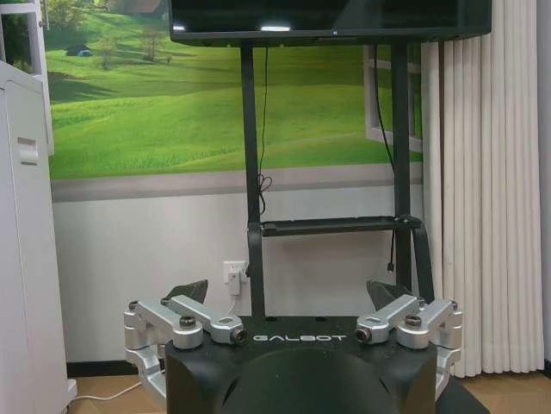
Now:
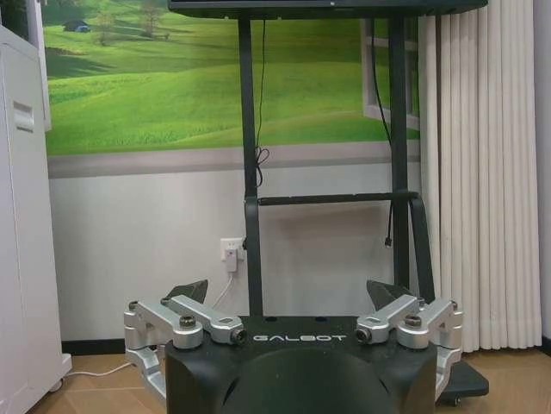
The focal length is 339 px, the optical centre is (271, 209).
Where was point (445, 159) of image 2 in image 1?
[448, 185]
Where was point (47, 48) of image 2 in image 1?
[50, 73]
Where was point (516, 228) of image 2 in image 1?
[518, 253]
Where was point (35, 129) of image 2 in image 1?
[39, 161]
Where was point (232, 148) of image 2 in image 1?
[234, 172]
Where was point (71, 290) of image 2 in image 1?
[76, 312]
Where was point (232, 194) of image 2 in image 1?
[235, 217]
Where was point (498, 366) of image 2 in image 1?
[499, 391]
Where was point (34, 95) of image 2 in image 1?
[38, 127]
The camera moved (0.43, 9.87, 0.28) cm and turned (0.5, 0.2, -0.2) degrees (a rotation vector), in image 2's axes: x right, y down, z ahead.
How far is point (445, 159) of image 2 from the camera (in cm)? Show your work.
Same point in image 1: (448, 185)
Lens distortion: small
Without the rotation = (448, 185) rotated by (-0.5, -0.2, 0.2) degrees = (446, 189)
Shift in y = 189 - 159 = 30 px
Pixels from centre = 189 - 209 = -20 px
Depth = (focal length * move down - pixels from centre * move ahead) / shift = (339 * 9.87 - (-20) * 0.28) / 30 = (3345.93 - (-5.6)) / 30 = 3351.53 / 30 = 111.7 cm
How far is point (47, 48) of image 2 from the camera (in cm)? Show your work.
Same point in image 1: (50, 73)
Lens distortion: small
Without the rotation = (50, 73) rotated by (-0.5, -0.2, 0.2) degrees = (50, 75)
Shift in y = 75 - 48 = 27 px
Pixels from centre = 75 - 209 = -134 px
Depth = (focal length * move down - pixels from centre * move ahead) / shift = (339 * 9.87 - (-134) * 0.28) / 27 = (3345.93 - (-37.52)) / 27 = 3383.45 / 27 = 125.3 cm
